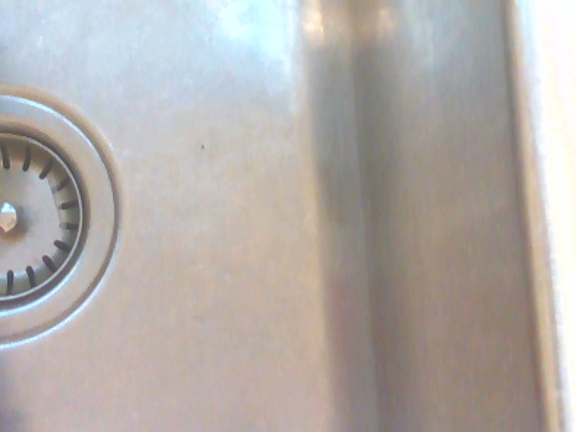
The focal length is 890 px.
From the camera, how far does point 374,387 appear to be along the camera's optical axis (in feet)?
1.315

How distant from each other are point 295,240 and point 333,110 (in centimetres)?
6.1

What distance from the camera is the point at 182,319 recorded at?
40.1cm

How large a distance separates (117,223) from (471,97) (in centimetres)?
20.5

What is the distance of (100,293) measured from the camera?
15.82 inches

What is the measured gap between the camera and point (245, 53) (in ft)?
1.322

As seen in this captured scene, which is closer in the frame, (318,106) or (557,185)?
(557,185)

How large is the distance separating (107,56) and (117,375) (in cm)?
14.5

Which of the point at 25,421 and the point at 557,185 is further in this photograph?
the point at 25,421

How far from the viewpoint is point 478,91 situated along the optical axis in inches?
9.53

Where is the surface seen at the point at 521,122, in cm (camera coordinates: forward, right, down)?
(21.4, 5.5, -2.2)

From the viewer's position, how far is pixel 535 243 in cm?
21.3

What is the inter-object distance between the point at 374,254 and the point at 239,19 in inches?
4.83

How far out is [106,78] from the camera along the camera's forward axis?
402 mm

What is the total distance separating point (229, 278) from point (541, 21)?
22.2 cm

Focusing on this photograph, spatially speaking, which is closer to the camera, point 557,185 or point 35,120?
point 557,185

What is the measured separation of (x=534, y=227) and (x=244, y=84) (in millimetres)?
215

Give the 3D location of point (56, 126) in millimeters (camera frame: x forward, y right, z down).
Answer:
(404, -107, -41)

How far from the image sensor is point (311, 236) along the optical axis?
402 millimetres

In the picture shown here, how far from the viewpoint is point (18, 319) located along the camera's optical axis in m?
0.401

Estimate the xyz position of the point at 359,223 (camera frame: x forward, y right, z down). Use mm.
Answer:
(400, 32, 3)
